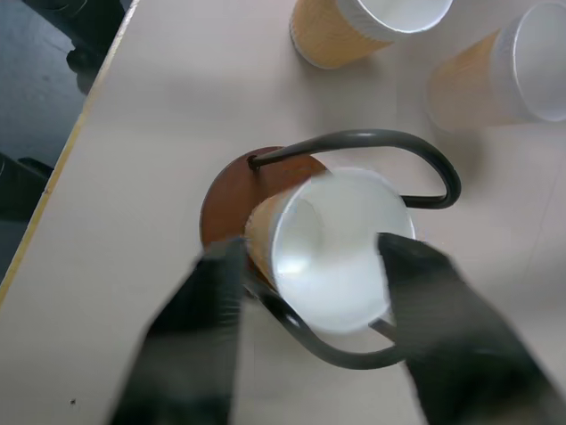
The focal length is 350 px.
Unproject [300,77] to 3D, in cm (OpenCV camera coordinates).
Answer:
(1.3, -9.8, 25.6)

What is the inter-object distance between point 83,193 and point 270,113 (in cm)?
13.2

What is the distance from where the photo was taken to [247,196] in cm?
23.7

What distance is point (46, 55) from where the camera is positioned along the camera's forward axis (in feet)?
2.432

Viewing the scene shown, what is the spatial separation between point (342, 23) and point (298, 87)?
0.223ft

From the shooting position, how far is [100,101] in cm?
21.2

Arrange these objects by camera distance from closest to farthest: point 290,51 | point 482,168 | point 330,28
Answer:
1. point 330,28
2. point 290,51
3. point 482,168

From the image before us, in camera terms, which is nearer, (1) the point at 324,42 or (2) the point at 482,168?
(1) the point at 324,42

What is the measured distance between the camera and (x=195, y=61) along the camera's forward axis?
23.0 cm

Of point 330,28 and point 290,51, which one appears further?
point 290,51

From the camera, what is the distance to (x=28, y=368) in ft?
0.669

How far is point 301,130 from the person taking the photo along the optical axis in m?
0.257

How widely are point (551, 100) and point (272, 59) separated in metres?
0.185

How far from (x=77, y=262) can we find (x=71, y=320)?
1.41 inches

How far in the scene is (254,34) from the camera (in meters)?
0.243

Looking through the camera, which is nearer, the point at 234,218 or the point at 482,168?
the point at 234,218

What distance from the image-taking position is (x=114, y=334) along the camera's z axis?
22.0 centimetres

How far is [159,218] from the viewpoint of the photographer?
0.225m

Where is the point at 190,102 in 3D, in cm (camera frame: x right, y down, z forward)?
(-6.1, -7.2, 23.0)

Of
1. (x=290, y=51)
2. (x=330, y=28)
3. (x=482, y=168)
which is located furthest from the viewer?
(x=482, y=168)

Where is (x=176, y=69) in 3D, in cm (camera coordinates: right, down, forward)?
(-6.9, -9.3, 22.6)

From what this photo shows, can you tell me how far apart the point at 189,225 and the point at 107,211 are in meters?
0.051

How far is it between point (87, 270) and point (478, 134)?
0.332 m
